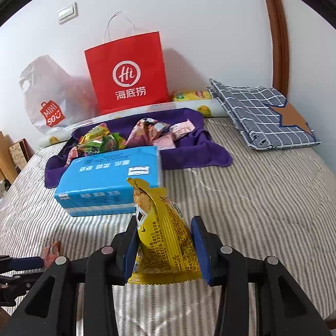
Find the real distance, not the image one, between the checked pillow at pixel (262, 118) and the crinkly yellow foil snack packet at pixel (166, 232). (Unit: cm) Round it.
about 40 centimeters
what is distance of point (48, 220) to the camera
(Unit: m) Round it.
about 0.21 meters
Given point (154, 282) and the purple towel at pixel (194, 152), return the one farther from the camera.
the purple towel at pixel (194, 152)
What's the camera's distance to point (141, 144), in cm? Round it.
about 31 centimeters
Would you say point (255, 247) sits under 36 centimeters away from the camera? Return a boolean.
true
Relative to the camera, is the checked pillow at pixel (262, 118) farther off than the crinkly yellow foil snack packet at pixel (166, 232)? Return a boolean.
true
